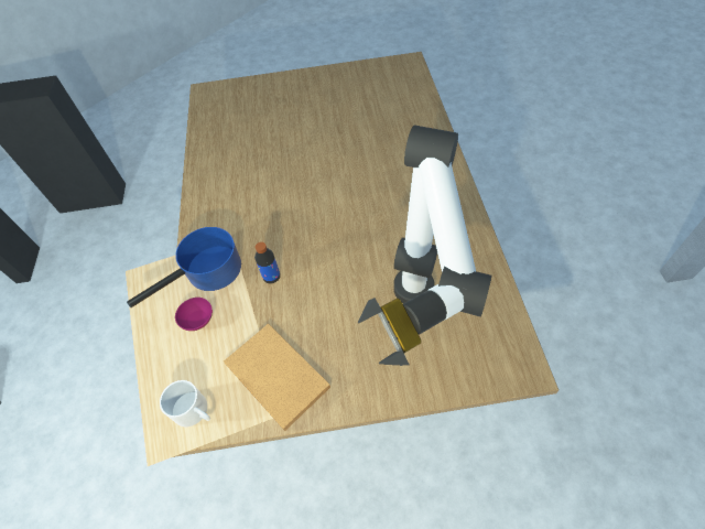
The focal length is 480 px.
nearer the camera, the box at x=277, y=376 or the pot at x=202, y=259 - the box
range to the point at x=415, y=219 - 1.1 m
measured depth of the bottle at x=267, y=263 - 1.3 m
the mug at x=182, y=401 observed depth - 1.2 m
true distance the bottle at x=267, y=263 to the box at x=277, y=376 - 0.3 m
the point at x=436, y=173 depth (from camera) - 1.0 m
